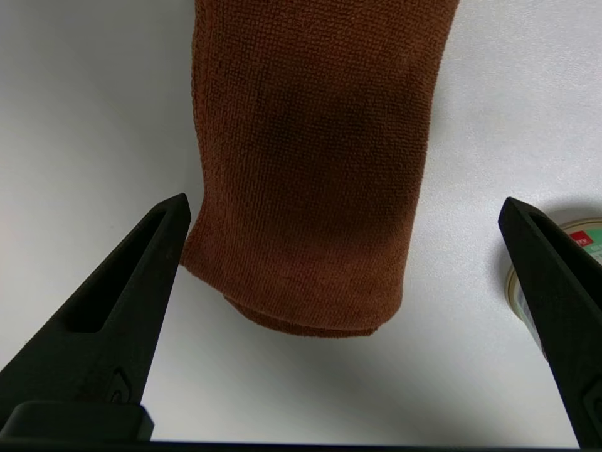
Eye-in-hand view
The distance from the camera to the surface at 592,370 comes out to 7.6 cm.
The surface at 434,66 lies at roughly 12.6 cm from the camera.
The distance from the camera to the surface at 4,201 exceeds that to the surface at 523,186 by 2.6 cm.
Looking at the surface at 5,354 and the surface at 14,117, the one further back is the surface at 5,354.
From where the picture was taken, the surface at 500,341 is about 21.3 cm away.
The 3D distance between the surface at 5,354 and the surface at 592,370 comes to 30.3 cm.
